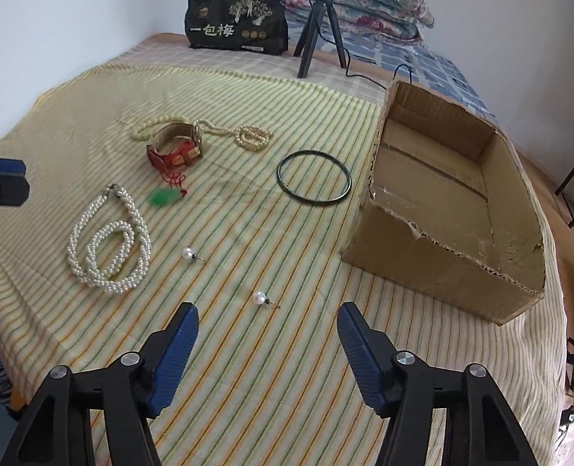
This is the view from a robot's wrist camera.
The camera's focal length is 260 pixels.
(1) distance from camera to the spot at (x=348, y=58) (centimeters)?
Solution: 49.9cm
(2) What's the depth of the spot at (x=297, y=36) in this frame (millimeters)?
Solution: 633mm
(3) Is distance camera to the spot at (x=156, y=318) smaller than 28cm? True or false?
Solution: True
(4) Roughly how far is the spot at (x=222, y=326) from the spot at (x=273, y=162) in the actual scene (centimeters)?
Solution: 15.6cm
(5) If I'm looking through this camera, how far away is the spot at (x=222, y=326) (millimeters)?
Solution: 152mm
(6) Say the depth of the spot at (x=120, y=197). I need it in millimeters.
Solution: 203mm
